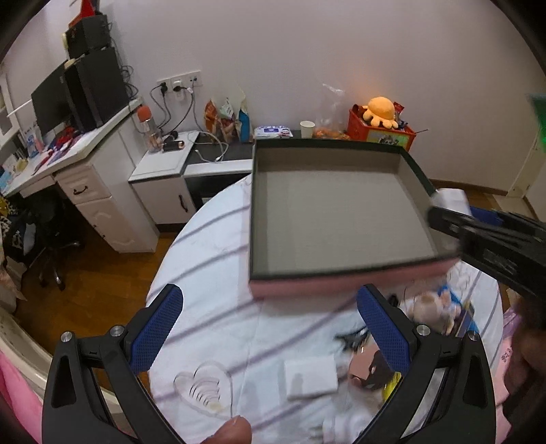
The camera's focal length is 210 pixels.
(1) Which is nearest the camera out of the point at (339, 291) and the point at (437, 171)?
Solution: point at (339, 291)
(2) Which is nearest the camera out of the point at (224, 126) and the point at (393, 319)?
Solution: point at (393, 319)
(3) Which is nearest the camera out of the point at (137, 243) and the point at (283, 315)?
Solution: point at (283, 315)
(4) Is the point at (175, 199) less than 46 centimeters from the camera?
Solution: No
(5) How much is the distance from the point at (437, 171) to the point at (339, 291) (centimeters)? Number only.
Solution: 173.7
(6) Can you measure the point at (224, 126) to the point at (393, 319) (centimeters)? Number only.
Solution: 104.9
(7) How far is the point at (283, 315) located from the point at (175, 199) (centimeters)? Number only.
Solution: 92.7
